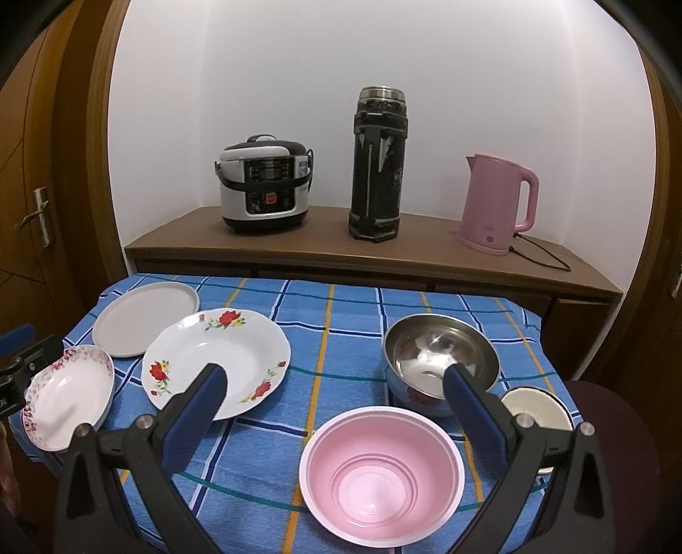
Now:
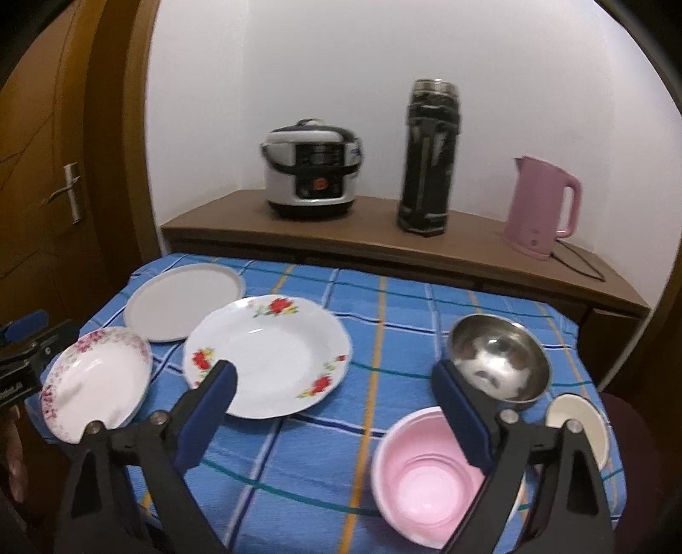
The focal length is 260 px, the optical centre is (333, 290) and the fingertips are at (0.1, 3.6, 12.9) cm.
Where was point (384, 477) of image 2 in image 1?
[312, 477]
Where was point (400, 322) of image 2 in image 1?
[346, 327]
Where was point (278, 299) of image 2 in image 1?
[228, 312]
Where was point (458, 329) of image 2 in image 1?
[395, 330]
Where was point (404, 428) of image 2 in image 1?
[332, 429]
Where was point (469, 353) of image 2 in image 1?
[410, 353]
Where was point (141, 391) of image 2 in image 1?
[105, 404]
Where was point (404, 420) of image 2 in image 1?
[333, 421]
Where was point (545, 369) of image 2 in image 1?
[494, 363]
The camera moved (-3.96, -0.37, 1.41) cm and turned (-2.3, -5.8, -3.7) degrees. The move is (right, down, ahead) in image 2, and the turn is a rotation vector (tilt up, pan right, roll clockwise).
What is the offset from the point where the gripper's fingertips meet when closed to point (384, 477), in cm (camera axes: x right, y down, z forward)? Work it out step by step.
In image 1: (312, 477)
Lens distortion: too large to triangulate
Depth: about 13.6 cm
Right of the camera: about 3.4 cm
Down from the camera: about 12.3 cm
From the fingertips = (right, down, depth) - fingertips = (3.4, 12.3, 13.6) - (0.1, 3.6, 12.9) = (3.3, 8.7, 0.7) cm
Is that point where the fingertips would close? no
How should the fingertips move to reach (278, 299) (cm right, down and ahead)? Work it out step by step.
In image 1: (228, 312)
Lens distortion: too large to triangulate
Depth: about 32.9 cm
Right of the camera = (x - centre x) * depth / focal length = (278 - 333) * 32.9 / 260 = -7.0 cm
Down from the camera = (y - centre y) * depth / focal length = (299 - 290) * 32.9 / 260 = 1.1 cm
From the fingertips = (right, down, depth) - fingertips = (-7.0, 1.1, 32.9) - (0.1, 3.6, 12.9) = (-7.1, -2.5, 20.0) cm
Is that point where the fingertips would close? no
